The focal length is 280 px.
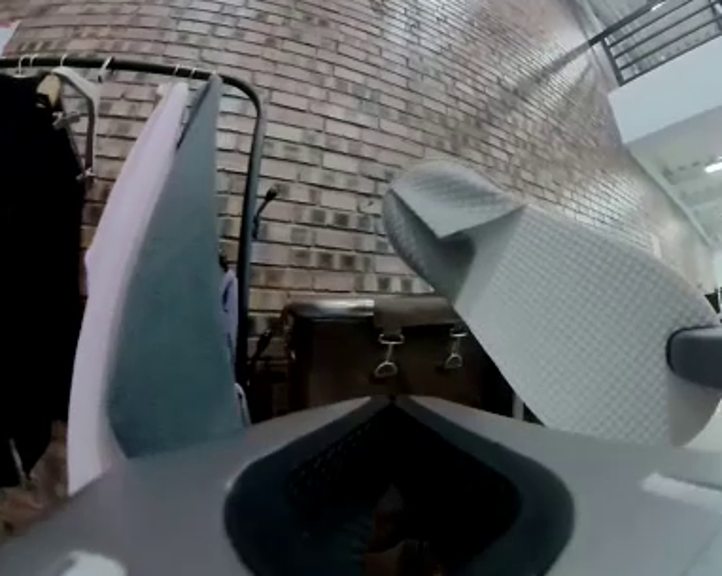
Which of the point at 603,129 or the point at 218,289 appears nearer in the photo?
the point at 218,289

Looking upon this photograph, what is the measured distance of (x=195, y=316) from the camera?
27.0cm

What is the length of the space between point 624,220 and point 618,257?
2482 mm

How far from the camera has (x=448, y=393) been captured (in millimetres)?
405

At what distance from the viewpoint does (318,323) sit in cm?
38.6

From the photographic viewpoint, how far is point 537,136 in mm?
1240

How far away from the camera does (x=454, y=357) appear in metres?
0.397

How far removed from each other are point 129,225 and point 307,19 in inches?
42.23

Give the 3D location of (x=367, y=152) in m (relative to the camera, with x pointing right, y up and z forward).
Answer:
(0.015, 0.439, 0.856)

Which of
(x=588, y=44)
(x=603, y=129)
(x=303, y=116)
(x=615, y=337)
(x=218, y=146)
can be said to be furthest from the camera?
(x=588, y=44)

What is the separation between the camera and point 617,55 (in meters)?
1.804

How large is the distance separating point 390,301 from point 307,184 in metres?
0.563

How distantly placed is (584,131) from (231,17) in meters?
2.264

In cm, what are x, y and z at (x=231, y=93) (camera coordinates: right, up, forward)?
(-39.8, 56.3, 70.2)

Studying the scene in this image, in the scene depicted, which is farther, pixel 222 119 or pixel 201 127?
pixel 222 119

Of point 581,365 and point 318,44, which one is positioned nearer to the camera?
point 581,365

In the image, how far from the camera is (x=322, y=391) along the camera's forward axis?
0.382 metres

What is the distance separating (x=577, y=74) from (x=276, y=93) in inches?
102.32

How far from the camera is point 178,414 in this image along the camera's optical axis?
9.64 inches

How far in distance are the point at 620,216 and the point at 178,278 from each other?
2.596 m

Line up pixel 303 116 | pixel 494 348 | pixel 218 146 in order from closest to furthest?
pixel 494 348 → pixel 218 146 → pixel 303 116

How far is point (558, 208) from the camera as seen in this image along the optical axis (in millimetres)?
1244

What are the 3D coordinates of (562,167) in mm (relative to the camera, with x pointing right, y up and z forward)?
(1152, 685, 1308)
